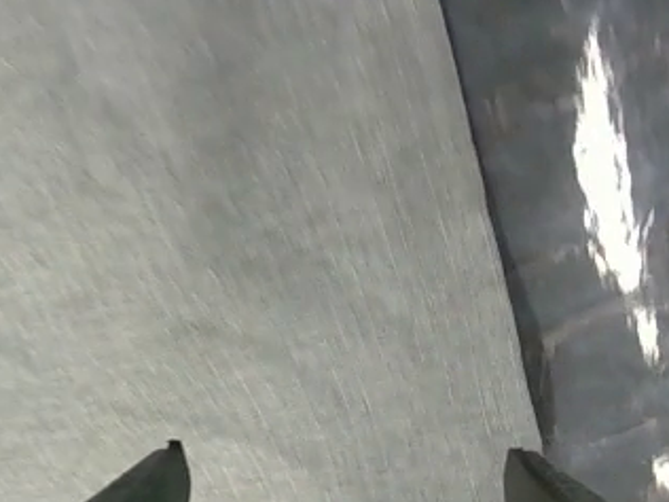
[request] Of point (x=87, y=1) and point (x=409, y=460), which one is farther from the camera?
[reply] point (x=409, y=460)
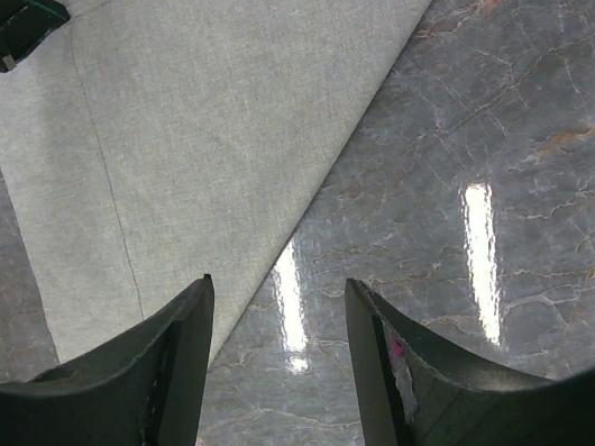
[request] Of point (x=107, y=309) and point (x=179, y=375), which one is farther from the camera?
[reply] point (x=107, y=309)
